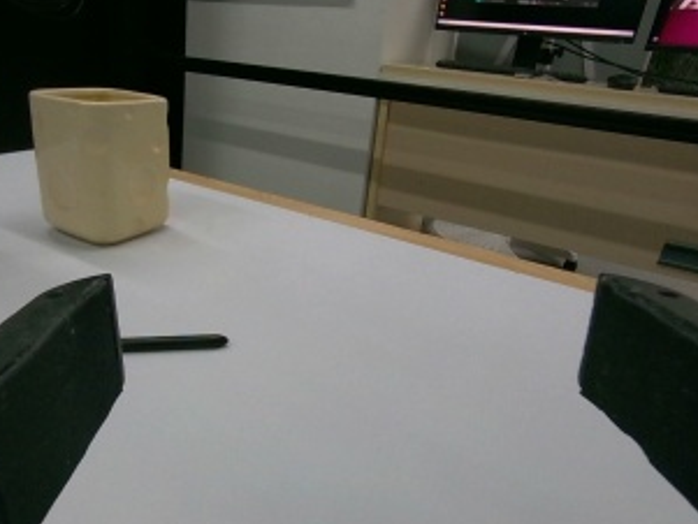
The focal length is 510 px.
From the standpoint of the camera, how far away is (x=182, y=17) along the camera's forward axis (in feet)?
4.65

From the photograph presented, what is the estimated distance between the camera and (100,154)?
1.134 ft

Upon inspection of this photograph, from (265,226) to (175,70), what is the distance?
1204 mm

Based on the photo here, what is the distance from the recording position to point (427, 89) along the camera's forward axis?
1.13m

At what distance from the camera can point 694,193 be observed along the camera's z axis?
1235 millimetres

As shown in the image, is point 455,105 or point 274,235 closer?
point 274,235

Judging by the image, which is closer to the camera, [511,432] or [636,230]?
[511,432]

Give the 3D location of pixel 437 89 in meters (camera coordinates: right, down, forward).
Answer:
(0.191, -0.379, 1.123)

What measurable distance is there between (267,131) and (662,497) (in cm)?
161.0

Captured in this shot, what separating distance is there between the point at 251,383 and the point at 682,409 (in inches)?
7.97

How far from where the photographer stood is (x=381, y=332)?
31.2 cm

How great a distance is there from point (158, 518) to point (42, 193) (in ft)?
1.00

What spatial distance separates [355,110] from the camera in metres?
1.52

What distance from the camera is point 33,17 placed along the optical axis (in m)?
1.31

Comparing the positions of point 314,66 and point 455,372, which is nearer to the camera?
point 455,372

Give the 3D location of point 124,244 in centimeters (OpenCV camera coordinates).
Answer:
(-17.9, -1.4, 38.8)

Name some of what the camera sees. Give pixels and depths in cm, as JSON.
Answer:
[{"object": "brush", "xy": [165, 341], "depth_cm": 26.5}, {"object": "cup", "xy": [100, 163], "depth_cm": 34.9}]

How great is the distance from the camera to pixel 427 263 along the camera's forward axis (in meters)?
0.43
